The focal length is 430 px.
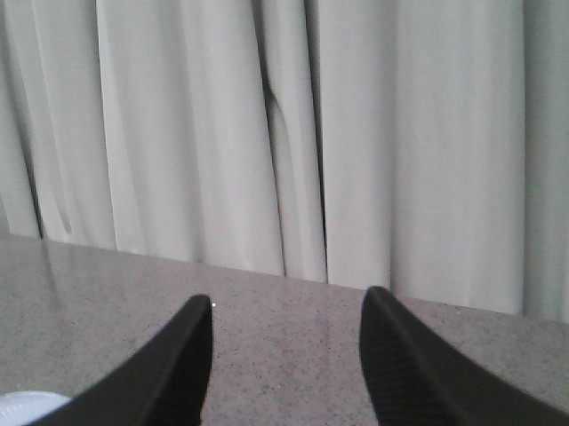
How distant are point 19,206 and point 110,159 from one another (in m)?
0.32

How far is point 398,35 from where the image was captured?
56.6cm

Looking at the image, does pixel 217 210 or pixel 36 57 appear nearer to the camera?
pixel 217 210

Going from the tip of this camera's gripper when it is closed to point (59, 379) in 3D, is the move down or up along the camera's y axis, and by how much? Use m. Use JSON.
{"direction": "down", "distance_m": 0.158}

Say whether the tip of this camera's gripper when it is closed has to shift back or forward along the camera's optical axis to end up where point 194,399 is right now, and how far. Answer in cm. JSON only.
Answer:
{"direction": "back", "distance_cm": 2.6}

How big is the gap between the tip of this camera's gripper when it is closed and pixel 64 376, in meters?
0.46

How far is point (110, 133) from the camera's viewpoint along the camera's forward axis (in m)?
0.78

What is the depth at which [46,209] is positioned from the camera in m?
0.94

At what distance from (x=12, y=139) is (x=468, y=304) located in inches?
36.42

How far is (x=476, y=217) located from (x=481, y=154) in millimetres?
80

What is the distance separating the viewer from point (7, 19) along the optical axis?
0.84 metres

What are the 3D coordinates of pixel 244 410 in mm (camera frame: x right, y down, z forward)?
(-41, 196, 415)

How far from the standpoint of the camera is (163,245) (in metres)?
0.80

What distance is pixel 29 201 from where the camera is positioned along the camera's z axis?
95.8cm

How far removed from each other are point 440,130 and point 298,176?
20.6cm

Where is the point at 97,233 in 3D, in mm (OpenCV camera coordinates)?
(-378, 60, 870)

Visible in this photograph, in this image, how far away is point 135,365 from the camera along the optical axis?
0.261 feet

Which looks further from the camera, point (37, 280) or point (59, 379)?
point (37, 280)

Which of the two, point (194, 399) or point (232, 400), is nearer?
point (194, 399)

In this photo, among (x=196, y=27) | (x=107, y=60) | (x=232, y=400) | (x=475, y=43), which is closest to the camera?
(x=232, y=400)

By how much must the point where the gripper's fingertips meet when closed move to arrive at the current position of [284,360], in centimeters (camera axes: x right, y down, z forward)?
(-0.4, 14.4, 37.1)

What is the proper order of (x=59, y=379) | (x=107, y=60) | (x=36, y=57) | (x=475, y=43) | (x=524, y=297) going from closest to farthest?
(x=59, y=379)
(x=475, y=43)
(x=524, y=297)
(x=107, y=60)
(x=36, y=57)

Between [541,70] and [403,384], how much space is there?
528 millimetres

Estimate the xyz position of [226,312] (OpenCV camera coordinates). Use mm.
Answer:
(-85, 150, 598)

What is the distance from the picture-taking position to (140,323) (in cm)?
58.3

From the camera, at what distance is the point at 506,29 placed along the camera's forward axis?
1.613 feet

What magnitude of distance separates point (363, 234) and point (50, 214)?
689mm
